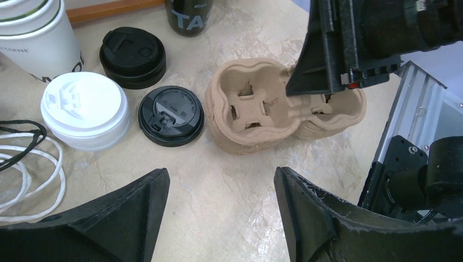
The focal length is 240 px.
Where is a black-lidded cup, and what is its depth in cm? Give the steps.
Position in the image: (188, 12)
Endpoints: (167, 18), (208, 18)
Span in the image = 208 - 167 = 41 px
Real span ≈ 6.3 cm
Depth = focal length * real span / span in the image = 240 * 6.3 / 41 = 36.9 cm
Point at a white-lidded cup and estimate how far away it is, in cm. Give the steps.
Position in the image: (84, 103)
Endpoints: (82, 72), (88, 150)
Span in the image = sqrt((88 - 82)^2 + (150 - 72)^2) = 78 px
Real span ≈ 9.5 cm
Depth = focal length * real span / span in the image = 240 * 9.5 / 78 = 29.2 cm
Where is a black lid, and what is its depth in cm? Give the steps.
Position in the image: (132, 51)
Endpoints: (100, 58), (165, 58)
Span in the image = 165 - 100 = 65 px
Real span ≈ 8.6 cm
Depth = focal length * real span / span in the image = 240 * 8.6 / 65 = 31.8 cm
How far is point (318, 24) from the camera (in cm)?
21.0
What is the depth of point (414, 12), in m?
0.156
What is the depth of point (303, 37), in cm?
46.4
